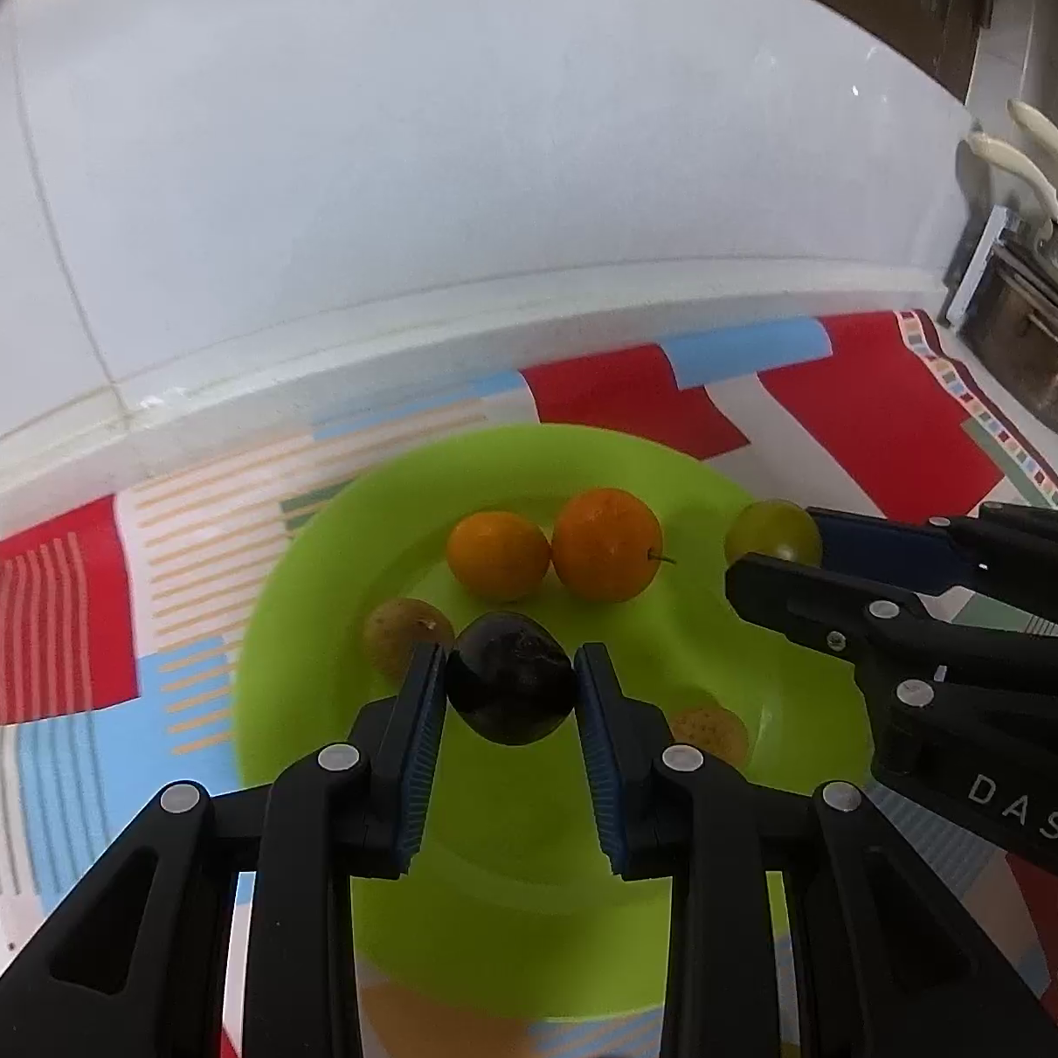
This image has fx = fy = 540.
To pick up the dark plum at column 513, row 683, how wide is it across in meters? Tell me briefly.
=> roughly 0.028 meters
Who's farther from the camera here, the green plate at column 508, row 916 or the brown fruit at column 396, row 624? Tell me briefly.
=> The more distant is the brown fruit.
